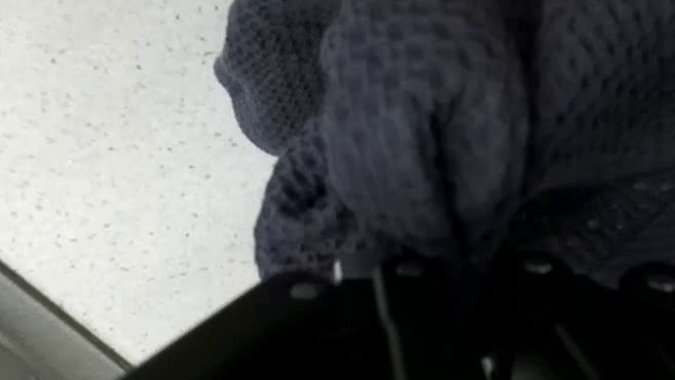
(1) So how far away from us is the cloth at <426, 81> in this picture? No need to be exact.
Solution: 0.13 m
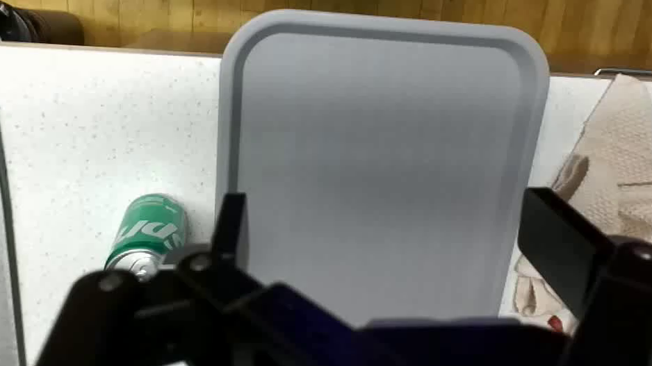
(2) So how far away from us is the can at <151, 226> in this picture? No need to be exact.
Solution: 0.39 m
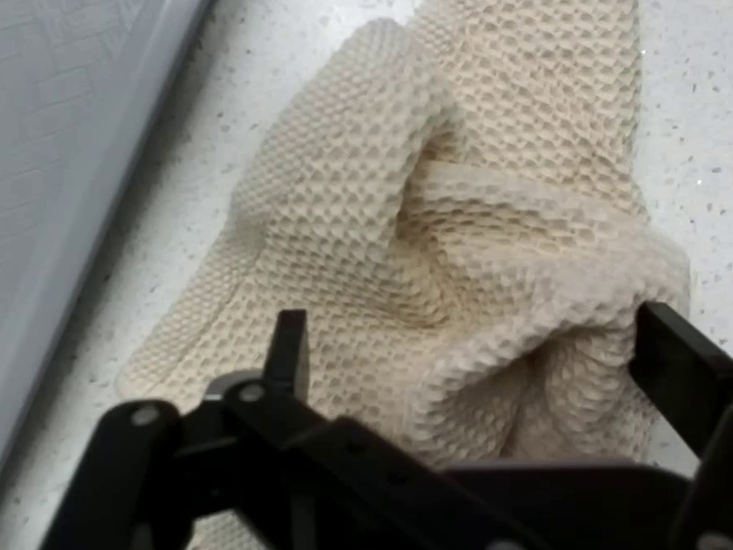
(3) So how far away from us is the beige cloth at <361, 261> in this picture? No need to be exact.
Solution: 0.17 m
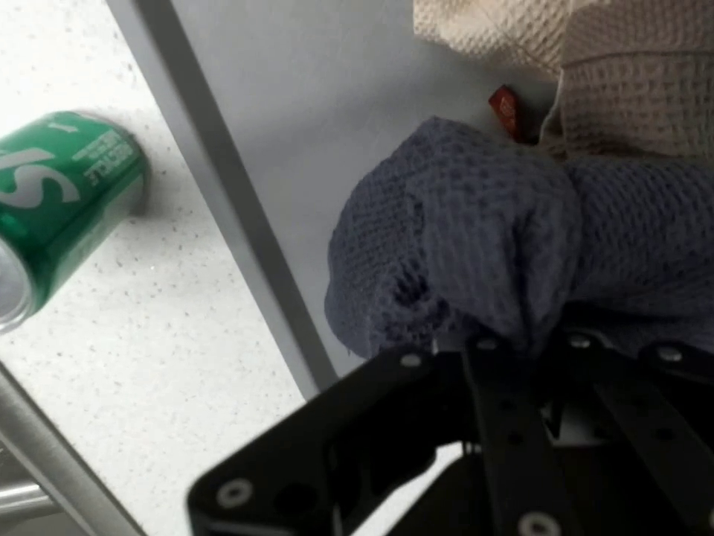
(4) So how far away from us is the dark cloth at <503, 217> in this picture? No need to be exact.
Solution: 0.12 m
